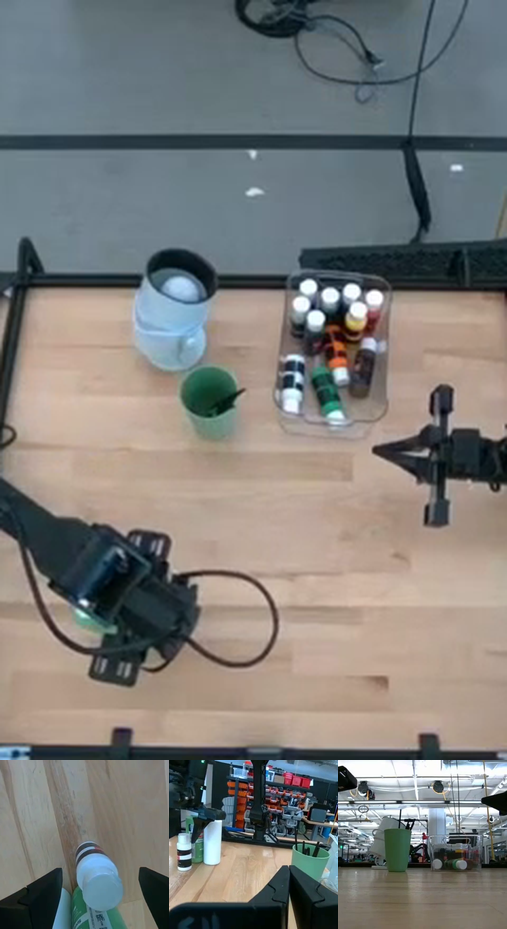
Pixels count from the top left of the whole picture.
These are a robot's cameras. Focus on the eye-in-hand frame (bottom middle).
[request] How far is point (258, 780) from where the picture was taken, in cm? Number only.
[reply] 58.7
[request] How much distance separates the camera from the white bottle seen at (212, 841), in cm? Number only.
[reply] 45.5
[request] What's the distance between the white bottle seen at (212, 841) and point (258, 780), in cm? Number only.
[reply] 30.0
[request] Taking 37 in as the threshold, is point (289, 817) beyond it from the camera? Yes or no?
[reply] Yes
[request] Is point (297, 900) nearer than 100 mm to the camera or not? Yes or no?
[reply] Yes
